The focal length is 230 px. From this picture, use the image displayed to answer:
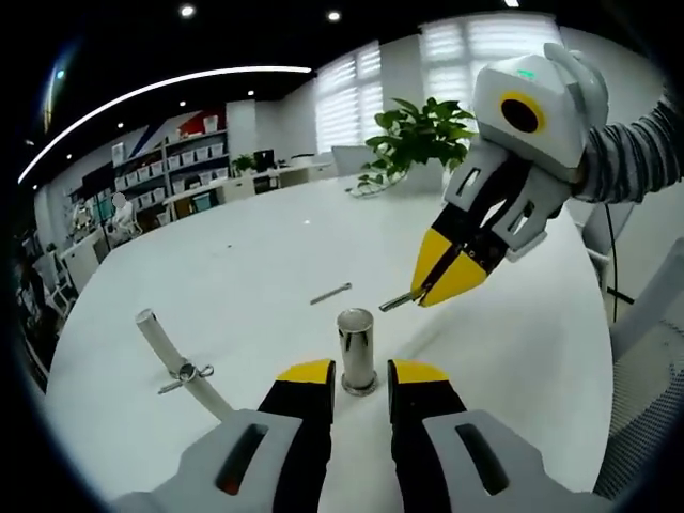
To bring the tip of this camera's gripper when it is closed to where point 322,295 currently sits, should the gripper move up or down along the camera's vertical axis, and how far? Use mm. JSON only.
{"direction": "up", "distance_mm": 22}

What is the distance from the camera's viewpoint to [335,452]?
9.8cm

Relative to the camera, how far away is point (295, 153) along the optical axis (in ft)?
14.816

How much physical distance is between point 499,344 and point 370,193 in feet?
2.144

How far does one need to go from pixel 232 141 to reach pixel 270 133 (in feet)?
3.210

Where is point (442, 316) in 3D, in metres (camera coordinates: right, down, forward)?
(0.083, 0.053, 0.203)

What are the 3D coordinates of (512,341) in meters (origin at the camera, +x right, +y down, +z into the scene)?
(0.142, 0.073, 0.161)

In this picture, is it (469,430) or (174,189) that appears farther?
(174,189)

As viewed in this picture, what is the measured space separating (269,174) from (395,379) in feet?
10.780

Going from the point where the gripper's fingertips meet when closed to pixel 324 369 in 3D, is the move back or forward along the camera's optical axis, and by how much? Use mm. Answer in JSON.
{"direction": "back", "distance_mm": 23}

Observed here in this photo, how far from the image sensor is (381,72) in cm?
229.9

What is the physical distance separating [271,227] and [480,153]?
1.459ft

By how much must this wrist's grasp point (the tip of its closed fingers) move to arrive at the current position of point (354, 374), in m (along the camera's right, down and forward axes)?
(-0.005, 0.012, 0.015)

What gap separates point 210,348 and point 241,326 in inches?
1.64

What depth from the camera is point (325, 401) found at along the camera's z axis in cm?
7.0

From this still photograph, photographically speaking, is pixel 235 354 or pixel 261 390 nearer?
pixel 261 390

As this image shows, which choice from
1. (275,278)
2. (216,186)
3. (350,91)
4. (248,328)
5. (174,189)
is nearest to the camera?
(248,328)

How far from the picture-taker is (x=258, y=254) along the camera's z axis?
35.1 centimetres

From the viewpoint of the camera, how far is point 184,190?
11.529ft

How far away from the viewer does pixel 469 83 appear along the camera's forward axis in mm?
1618

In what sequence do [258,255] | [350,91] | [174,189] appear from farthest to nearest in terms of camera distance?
[174,189] → [350,91] → [258,255]

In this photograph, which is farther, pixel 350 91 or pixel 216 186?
pixel 350 91

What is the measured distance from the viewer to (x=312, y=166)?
2.912 metres

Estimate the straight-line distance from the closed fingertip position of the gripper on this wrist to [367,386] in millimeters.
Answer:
34

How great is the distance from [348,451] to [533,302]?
242mm

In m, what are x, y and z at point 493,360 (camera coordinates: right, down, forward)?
(0.112, 0.081, 0.148)

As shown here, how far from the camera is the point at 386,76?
2.278 metres
